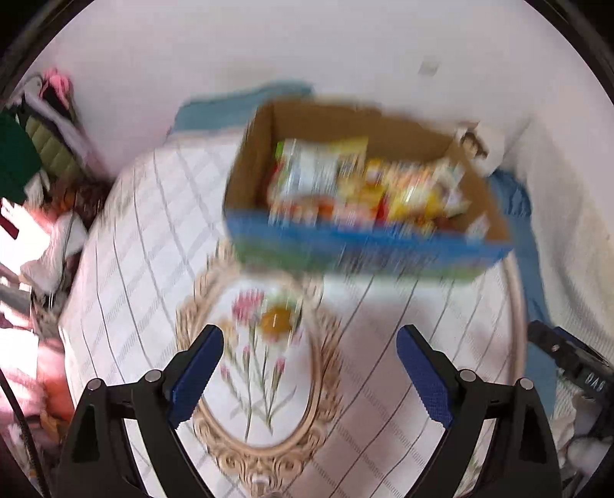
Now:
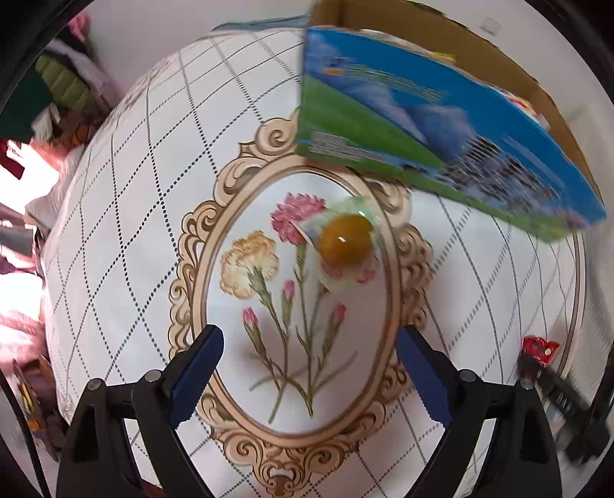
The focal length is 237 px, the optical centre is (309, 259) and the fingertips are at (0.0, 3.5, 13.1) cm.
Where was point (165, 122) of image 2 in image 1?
[155, 240]
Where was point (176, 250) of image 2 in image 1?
[174, 331]
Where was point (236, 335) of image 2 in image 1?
[217, 382]
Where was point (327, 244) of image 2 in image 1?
[267, 321]
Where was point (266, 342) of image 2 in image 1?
[236, 385]
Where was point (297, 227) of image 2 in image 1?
[248, 312]
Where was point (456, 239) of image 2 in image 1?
[358, 309]
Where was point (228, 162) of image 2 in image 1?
[201, 269]
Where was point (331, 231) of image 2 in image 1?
[269, 312]
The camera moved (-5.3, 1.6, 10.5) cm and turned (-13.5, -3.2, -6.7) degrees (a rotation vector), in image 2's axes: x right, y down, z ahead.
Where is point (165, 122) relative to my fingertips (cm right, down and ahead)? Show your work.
In image 1: (155, 240)
Lens distortion: too large to triangulate
Depth by eye ~ 18.8 cm
Right of the camera ~ -15.5 cm
Down from the camera ~ -14.8 cm
From the fingertips = (right, down, depth) - fingertips = (-15.5, -14.8, 18.8) - (0.0, 3.5, 13.1) = (-15.5, -18.3, 5.7) cm
Between the fingers? no
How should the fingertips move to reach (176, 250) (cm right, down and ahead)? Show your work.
In image 1: (174, 331)
Lens distortion: too large to triangulate
Depth by eye ~ 17.2 cm
Right of the camera ~ -10.9 cm
Down from the camera ~ -0.7 cm
From the fingertips = (right, down, depth) - fingertips = (-10.9, -0.7, 17.2) - (0.0, 3.5, 13.1) = (-10.9, -4.2, 4.1) cm
Between the fingers? no
